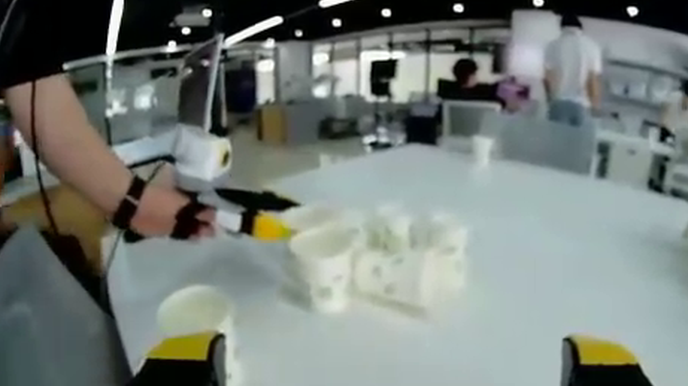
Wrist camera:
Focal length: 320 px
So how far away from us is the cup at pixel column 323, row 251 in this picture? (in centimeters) 34.7 centimeters.
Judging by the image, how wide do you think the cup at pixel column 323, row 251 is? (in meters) 0.066 meters.
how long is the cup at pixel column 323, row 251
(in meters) 0.097 meters.
